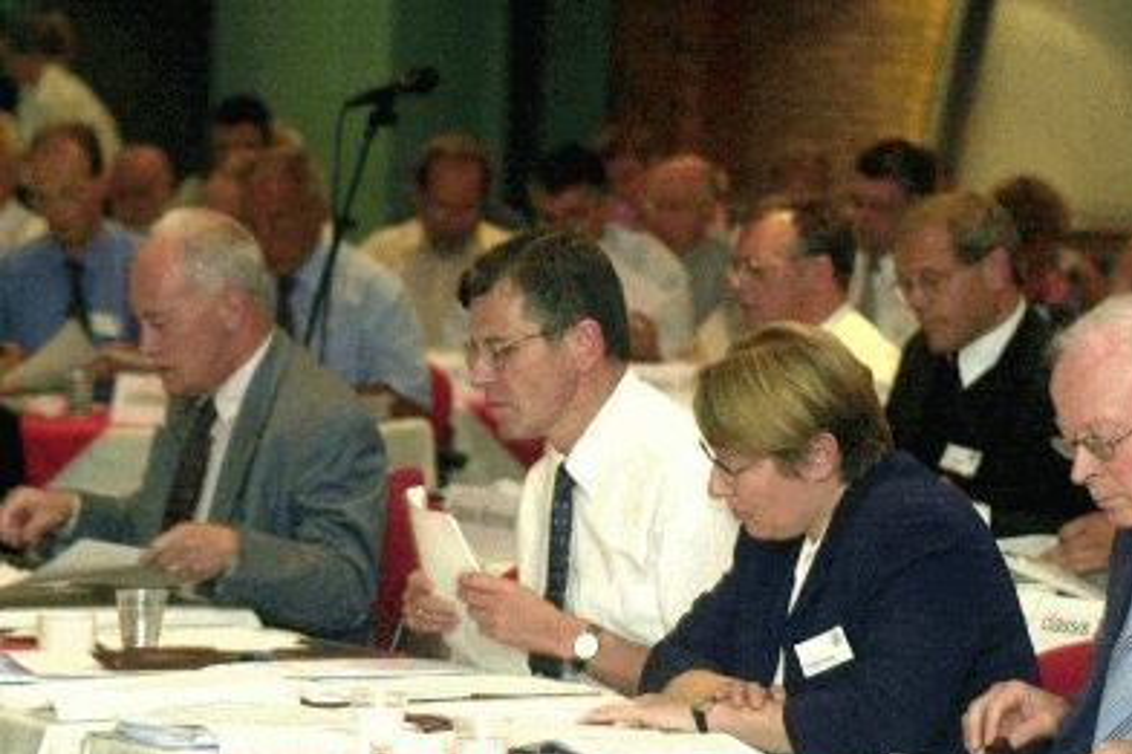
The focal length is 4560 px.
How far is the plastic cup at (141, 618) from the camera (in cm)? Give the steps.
Edges: (141, 587), (141, 649)
Real size ~ 9.6 cm
Apparent size = 649 - 587 = 62 px
Depth = focal length * real size / apparent size = 4560 * 9.6 / 62 = 706.1 cm
